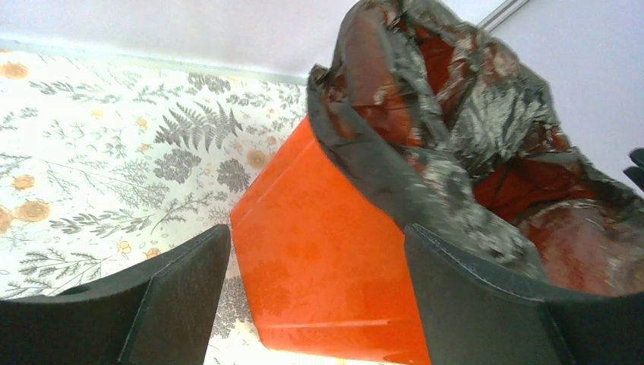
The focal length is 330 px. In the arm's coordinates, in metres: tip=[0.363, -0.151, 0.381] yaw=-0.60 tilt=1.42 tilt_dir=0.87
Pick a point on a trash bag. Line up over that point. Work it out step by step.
Trash bag: pixel (437, 127)
Where the gripper would land: (165, 317)
Gap right in the picture ≈ 0.073 m
Gap up in the picture ≈ 0.077 m
Picture right, in the arm's axes = (cos(yaw), sin(yaw)) = (cos(-0.60), sin(-0.60)) = (0.825, -0.565)
Picture up, in the arm's axes = (-sin(yaw), cos(yaw)) = (0.565, 0.825)
Move = gap right × picture right + gap up × picture up = 0.073 × (0.825, -0.565) + 0.077 × (0.565, 0.825) = (0.104, 0.022) m
Target = tip + move = (0.363, -0.151) + (0.104, 0.022) = (0.467, -0.129) m
Length of the move = √(0.104² + 0.022²) = 0.106 m
Lined up to begin with (within 0.02 m)? 0.106 ≥ 0.02, so no
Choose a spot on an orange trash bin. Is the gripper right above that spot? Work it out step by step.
Orange trash bin: pixel (318, 242)
Where the gripper would land: (165, 317)
Gap right in the picture ≈ 0.088 m
Gap up in the picture ≈ 0.052 m
Picture right, in the arm's axes = (cos(yaw), sin(yaw)) = (cos(-0.60), sin(-0.60)) = (0.825, -0.565)
Picture up, in the arm's axes = (-sin(yaw), cos(yaw)) = (0.565, 0.825)
Move = gap right × picture right + gap up × picture up = 0.088 × (0.825, -0.565) + 0.052 × (0.565, 0.825) = (0.102, -0.007) m
Target = tip + move = (0.363, -0.151) + (0.102, -0.007) = (0.465, -0.158) m
Length of the move = √(0.102² + (-0.007)²) = 0.102 m
Lined up (within 0.02 m)? 0.102 ≥ 0.02, so no
